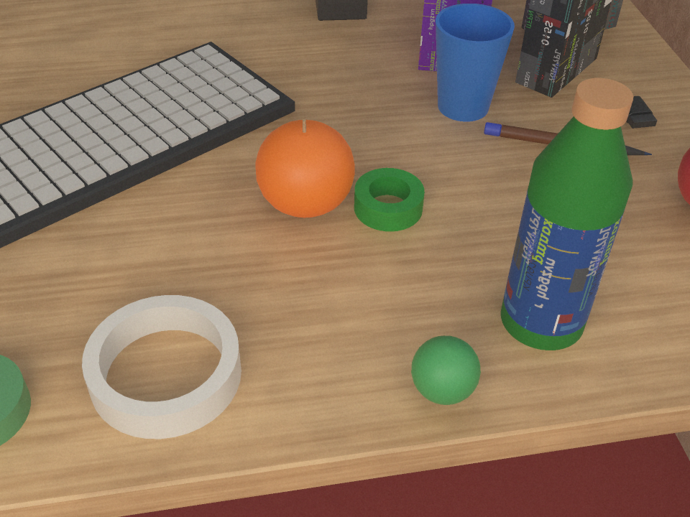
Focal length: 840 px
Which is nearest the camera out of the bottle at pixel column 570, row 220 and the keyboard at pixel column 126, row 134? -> bottle
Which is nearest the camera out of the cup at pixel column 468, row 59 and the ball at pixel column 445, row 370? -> ball
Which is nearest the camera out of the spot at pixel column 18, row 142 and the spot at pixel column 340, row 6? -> spot at pixel column 18, row 142
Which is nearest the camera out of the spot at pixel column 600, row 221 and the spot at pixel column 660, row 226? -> spot at pixel column 600, row 221
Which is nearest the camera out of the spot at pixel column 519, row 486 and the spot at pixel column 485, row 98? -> spot at pixel column 485, row 98
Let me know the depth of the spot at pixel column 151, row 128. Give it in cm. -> 70
